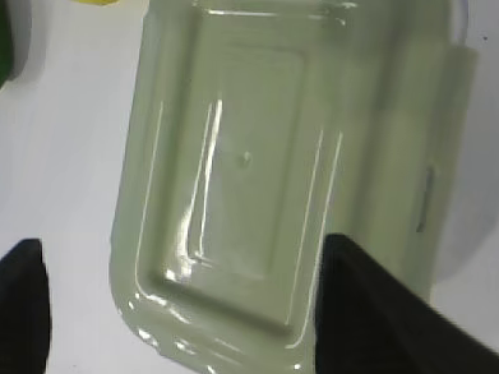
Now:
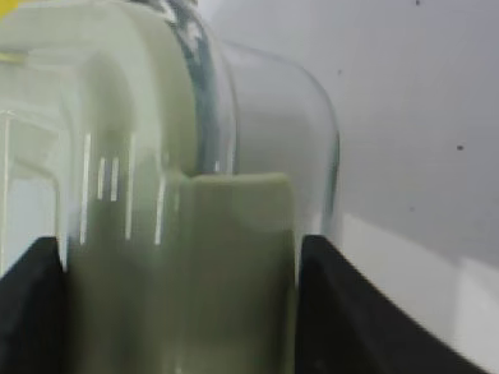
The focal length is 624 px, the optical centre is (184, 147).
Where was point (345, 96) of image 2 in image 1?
hidden
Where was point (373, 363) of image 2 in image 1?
on the gripper
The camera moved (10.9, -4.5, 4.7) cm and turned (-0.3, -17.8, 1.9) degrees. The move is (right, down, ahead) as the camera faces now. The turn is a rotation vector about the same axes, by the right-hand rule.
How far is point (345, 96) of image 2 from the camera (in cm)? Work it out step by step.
Match in image 1: hidden, so can't triangulate
Estimated depth ≈ 14.9 cm
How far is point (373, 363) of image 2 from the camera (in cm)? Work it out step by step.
Match in image 1: it moves with the camera, so can't triangulate
Estimated depth ≈ 7.7 cm
